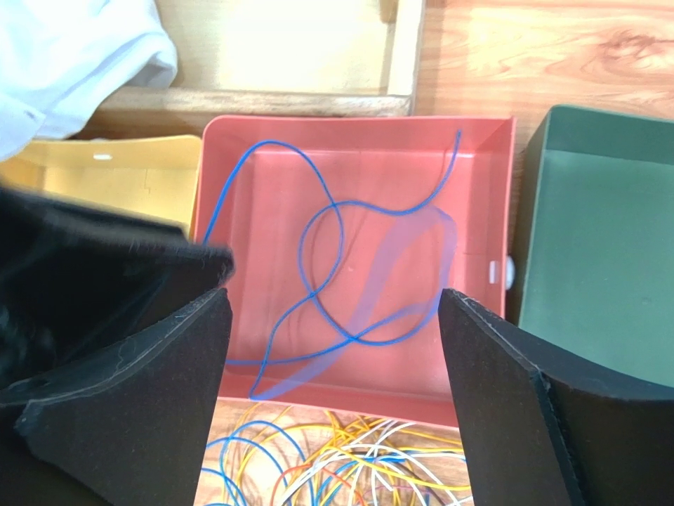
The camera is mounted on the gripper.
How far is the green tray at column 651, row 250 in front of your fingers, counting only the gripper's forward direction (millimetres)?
approximately 111 millimetres
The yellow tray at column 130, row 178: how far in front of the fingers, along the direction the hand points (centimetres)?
approximately 20.1 centimetres
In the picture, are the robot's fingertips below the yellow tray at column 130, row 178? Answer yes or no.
yes
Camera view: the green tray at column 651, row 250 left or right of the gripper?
right
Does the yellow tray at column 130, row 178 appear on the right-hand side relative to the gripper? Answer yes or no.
no
